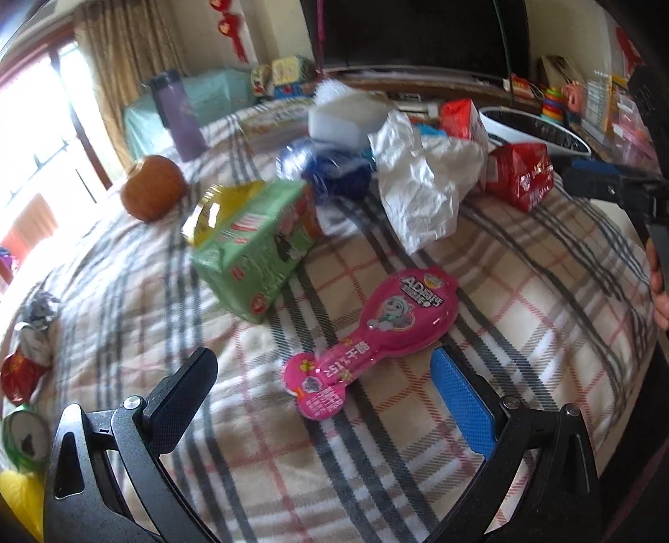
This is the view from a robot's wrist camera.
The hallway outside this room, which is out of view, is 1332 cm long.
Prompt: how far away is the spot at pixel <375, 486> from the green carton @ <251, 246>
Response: Roughly 13.2 cm in a straight line.

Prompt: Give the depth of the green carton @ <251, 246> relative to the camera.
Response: It's 13.2 cm away.

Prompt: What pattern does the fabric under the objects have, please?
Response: The fabric has a plaid pattern of crossing stripes.

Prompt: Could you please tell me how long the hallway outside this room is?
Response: The hallway is 1332 cm long.

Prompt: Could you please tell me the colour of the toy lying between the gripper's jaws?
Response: The toy is pink.

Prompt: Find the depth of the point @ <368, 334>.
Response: 12.0 cm from the camera.

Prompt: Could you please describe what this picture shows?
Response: A gripper is reaching toward a pink toy on a cloth-covered surface scattered with wrappers, a carton, a round brown object and other household items, with a bright window and a dark screen in the background.

